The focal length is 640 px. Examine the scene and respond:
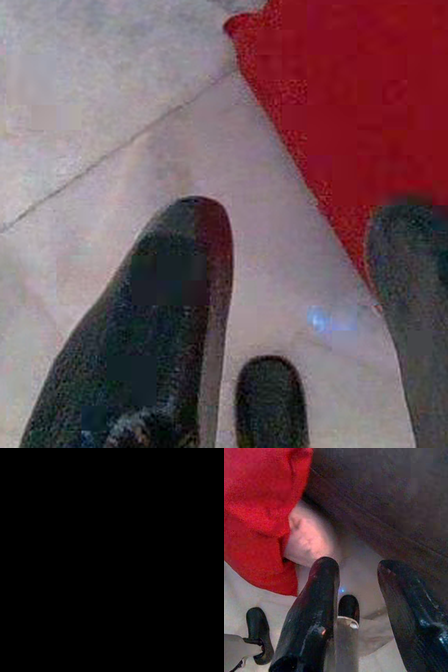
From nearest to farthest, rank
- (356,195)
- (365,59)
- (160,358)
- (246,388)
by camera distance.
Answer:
(160,358) → (365,59) → (356,195) → (246,388)

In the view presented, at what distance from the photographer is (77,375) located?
0.06m

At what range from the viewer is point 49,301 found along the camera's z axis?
0.66 m

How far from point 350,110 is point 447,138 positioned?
0.09 m

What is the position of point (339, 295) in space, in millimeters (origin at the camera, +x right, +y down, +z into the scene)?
(116, 71, 638)

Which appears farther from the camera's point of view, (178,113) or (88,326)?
(178,113)

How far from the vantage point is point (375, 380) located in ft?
2.09

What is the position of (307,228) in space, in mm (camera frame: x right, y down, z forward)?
(86, 4, 643)

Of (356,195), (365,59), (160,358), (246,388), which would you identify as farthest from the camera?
(246,388)

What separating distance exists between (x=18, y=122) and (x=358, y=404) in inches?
17.90

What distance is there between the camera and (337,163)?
0.49 metres

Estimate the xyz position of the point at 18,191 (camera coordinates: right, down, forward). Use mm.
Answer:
(-213, -34, 671)

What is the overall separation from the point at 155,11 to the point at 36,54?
0.14 m

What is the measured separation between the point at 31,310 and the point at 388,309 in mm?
605

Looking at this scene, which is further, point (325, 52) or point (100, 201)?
point (100, 201)

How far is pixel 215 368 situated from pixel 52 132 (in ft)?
2.08

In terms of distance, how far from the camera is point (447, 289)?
7.1 cm

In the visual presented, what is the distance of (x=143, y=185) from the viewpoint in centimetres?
66.3

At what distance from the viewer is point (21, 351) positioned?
0.66 metres

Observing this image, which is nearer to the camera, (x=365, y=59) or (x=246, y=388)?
(x=365, y=59)

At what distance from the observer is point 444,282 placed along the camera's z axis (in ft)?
0.23

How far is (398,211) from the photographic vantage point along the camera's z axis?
9.3 centimetres

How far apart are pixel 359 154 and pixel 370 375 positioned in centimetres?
28.1
